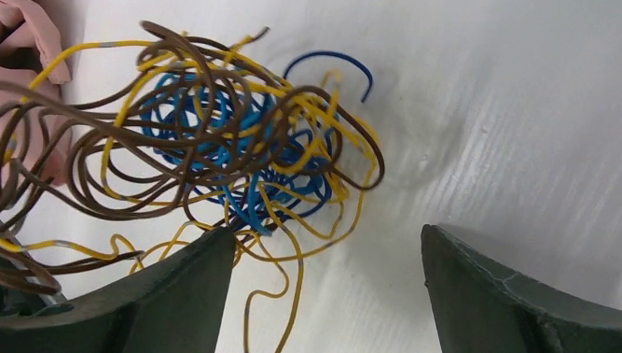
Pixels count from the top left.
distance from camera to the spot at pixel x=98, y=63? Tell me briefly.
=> 28.8cm or so.
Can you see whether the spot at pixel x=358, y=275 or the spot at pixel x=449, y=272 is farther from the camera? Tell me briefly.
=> the spot at pixel x=358, y=275
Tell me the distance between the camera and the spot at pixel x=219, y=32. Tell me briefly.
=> 21.7cm.
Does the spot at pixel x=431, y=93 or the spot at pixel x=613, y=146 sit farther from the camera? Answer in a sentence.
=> I'd go with the spot at pixel x=431, y=93.
